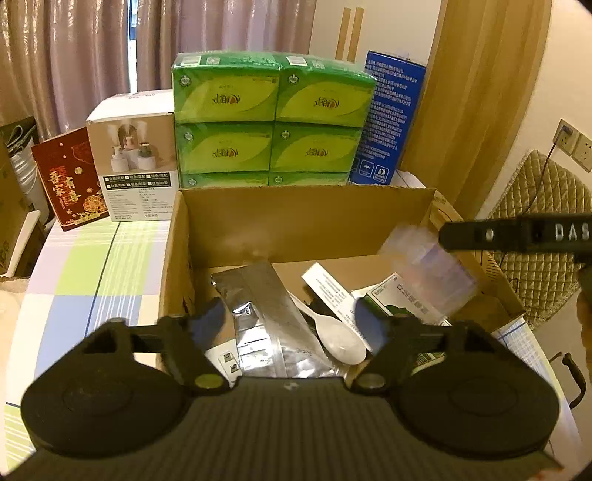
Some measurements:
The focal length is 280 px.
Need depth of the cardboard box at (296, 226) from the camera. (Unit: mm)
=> About 337 mm
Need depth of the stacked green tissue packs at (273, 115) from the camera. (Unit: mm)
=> About 337 mm
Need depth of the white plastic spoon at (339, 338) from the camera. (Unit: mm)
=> About 258 mm
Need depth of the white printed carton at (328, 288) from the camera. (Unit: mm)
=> About 303 mm
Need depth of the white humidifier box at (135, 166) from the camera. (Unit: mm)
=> About 337 mm
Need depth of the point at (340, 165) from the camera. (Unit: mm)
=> About 418 mm
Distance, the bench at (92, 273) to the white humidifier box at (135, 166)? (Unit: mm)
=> About 166 mm
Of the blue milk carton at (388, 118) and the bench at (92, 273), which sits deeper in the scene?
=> The blue milk carton
